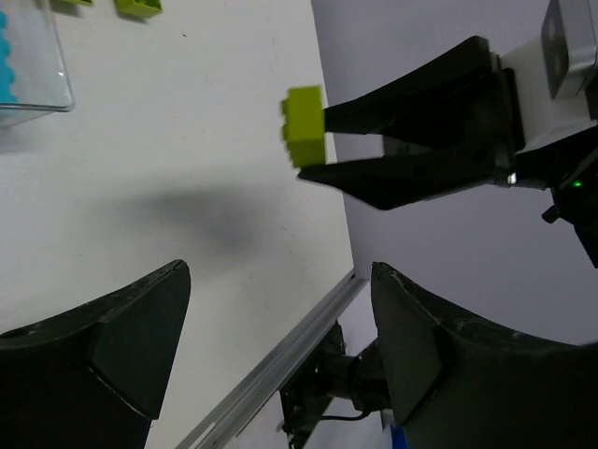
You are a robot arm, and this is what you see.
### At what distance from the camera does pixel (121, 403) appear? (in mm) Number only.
91

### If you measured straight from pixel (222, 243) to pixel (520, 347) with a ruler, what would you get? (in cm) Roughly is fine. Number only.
37

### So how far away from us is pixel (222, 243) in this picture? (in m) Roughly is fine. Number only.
0.41

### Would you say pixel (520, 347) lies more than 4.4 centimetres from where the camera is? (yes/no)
yes

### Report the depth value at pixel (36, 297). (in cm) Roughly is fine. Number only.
24

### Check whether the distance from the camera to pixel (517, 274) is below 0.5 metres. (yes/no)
no

